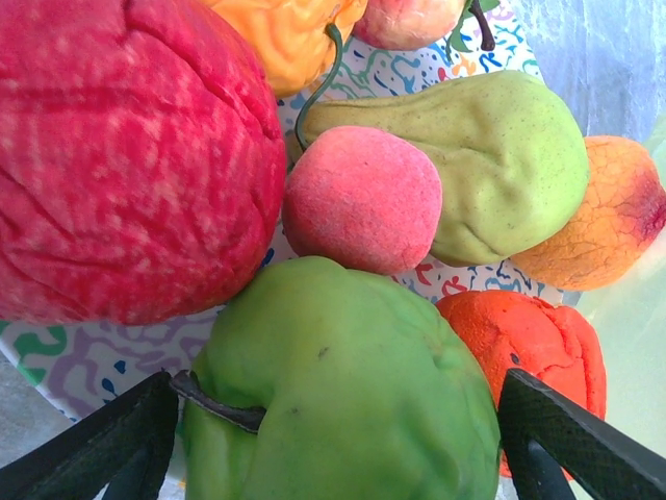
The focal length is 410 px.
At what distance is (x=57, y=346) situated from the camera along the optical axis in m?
0.094

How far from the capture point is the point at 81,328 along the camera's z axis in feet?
0.322

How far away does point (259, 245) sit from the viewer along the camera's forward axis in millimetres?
76

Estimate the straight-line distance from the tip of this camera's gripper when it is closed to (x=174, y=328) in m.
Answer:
0.049

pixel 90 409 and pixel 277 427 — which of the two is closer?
pixel 277 427

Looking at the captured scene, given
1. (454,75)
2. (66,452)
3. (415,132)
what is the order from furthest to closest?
1. (454,75)
2. (415,132)
3. (66,452)

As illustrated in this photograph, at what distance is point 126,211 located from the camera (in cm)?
5.6

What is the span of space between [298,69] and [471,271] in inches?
4.62

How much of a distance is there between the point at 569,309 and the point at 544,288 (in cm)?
8.5

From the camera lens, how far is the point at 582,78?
0.273 metres

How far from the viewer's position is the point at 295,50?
98 millimetres

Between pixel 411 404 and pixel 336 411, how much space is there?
0.50 inches

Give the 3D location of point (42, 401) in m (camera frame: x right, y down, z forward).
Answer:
(-0.072, 0.037, 0.100)

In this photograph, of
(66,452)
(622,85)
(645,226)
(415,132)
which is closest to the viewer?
(66,452)

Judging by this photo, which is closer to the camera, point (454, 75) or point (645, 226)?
point (645, 226)

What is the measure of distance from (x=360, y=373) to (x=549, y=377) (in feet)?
0.222

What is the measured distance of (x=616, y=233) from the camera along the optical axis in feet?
0.472

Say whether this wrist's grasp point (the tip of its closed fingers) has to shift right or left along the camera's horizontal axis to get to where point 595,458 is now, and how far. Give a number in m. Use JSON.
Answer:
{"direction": "right", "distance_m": 0.038}

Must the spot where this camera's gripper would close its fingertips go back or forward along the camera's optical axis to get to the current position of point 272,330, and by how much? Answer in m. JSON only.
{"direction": "back", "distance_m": 0.020}

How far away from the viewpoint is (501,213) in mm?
115

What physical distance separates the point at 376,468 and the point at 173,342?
0.235 feet

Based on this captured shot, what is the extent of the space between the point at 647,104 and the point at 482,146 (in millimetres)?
311

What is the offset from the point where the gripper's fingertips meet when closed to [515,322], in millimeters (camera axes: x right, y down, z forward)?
(50, -13, 17)

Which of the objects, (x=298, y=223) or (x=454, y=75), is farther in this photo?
(x=454, y=75)

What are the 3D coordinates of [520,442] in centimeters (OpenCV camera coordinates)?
(3.9, 4.0, 8.4)

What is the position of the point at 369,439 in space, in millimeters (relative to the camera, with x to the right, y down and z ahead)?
(6, 29, 62)

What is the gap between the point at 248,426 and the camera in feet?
0.235
